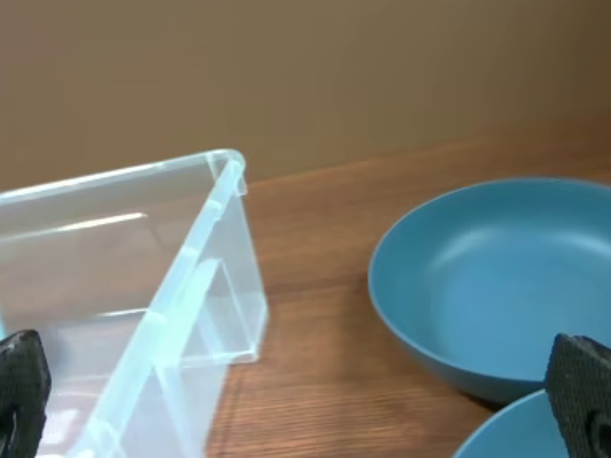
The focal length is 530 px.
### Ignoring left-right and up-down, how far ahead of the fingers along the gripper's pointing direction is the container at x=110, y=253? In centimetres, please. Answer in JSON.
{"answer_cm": 29.7}

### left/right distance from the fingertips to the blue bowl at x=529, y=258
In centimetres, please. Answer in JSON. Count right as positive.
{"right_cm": 16.5}

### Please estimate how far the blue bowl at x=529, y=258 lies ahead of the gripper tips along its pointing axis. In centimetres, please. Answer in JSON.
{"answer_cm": 26.3}

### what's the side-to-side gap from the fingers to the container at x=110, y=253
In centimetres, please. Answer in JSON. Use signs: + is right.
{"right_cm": -17.2}

